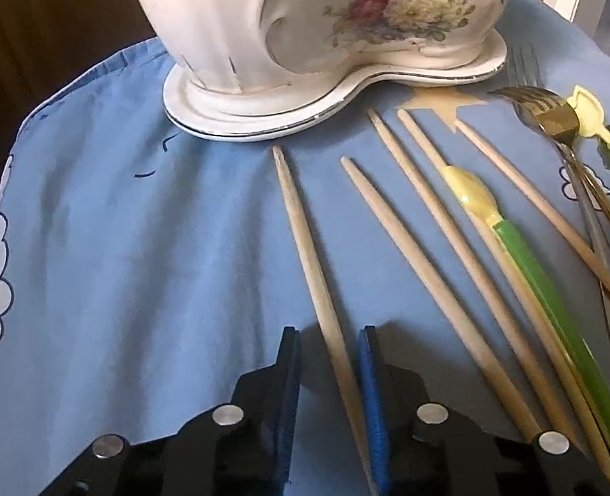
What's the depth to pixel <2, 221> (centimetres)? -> Around 16 centimetres.
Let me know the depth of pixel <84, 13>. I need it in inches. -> I'd estimate 14 inches.
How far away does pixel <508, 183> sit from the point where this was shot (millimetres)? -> Roughly 159 millimetres from the viewpoint.
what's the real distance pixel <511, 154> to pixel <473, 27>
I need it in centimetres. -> Looks like 6 centimetres.
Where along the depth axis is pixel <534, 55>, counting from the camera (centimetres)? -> Roughly 21 centimetres from the viewpoint.
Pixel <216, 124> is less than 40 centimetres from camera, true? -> yes
